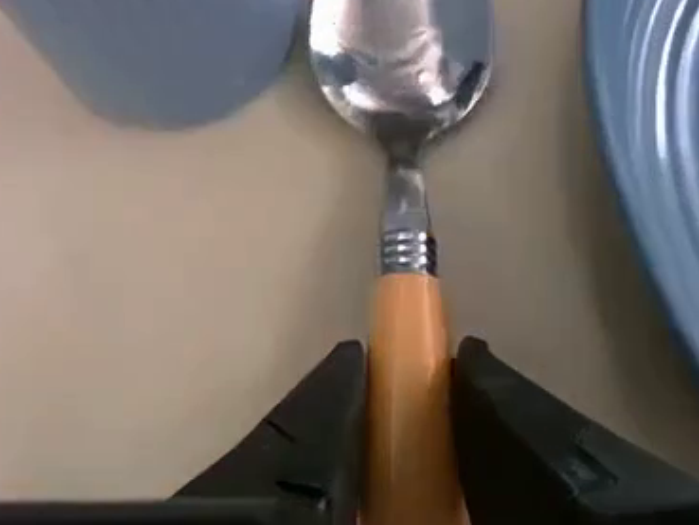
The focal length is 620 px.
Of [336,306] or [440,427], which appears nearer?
[440,427]

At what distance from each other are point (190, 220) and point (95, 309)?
3.0 centimetres

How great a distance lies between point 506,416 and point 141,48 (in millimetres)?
100

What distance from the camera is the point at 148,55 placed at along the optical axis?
0.422 feet

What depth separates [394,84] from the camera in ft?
0.447

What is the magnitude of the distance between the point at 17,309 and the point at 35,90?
6.1cm

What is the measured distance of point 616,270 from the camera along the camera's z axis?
0.143 meters

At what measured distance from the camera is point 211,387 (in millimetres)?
137

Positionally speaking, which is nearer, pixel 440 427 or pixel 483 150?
pixel 440 427

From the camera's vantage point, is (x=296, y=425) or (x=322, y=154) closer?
(x=296, y=425)

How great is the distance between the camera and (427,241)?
0.382 feet

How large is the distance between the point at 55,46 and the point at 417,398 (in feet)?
0.328

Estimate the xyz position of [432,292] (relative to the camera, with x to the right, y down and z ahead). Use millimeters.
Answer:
(15, 5, 107)

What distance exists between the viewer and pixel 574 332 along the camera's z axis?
5.43 inches

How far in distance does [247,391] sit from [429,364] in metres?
0.054

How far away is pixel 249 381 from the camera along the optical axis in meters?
0.138

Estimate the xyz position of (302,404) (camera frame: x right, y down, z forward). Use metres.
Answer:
(-0.006, 0.018, 0.079)

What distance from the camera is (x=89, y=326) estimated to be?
14.3 cm

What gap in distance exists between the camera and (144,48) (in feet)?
0.413

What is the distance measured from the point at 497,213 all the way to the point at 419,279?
0.049 metres

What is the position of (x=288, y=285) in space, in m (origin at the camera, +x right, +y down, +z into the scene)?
(-0.014, 0.005, 0.147)
